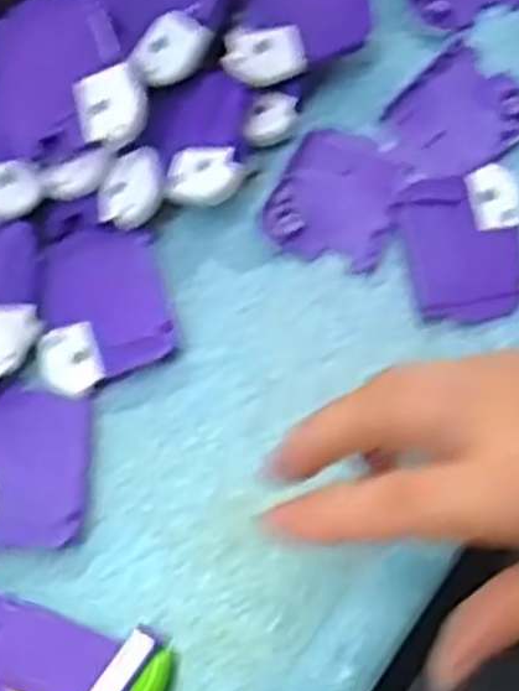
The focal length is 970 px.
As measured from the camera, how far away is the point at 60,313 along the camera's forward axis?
0.387 m

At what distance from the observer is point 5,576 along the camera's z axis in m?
0.370

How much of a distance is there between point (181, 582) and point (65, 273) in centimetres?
12.9

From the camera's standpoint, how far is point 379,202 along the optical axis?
0.397 m

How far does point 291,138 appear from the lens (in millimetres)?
414

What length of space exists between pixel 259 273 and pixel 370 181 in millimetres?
61

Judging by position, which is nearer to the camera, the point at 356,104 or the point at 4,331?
the point at 4,331

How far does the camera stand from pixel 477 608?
0.989 ft

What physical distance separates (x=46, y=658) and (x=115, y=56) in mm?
222

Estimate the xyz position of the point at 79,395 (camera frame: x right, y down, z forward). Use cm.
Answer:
(-6.9, 1.9, 38.2)

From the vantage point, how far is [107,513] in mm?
376

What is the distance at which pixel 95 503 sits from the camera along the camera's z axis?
377mm

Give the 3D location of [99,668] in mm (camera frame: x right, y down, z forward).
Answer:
(-56, 114, 352)

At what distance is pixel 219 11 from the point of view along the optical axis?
0.380 meters

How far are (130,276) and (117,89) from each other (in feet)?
0.245

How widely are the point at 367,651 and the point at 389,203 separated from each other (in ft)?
0.578

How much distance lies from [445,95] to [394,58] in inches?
1.14

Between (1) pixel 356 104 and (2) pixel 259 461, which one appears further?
(1) pixel 356 104

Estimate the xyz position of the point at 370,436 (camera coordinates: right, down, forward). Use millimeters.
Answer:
(34, 27, 290)

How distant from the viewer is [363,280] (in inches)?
15.51
